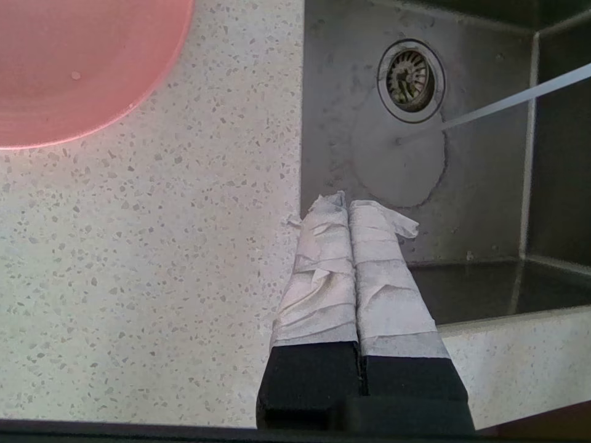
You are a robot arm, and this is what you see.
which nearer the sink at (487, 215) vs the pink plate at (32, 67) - the pink plate
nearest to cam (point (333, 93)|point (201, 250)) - point (201, 250)
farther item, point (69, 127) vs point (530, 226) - point (530, 226)
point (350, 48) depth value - 21 inches
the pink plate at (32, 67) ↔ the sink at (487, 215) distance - 25 inches
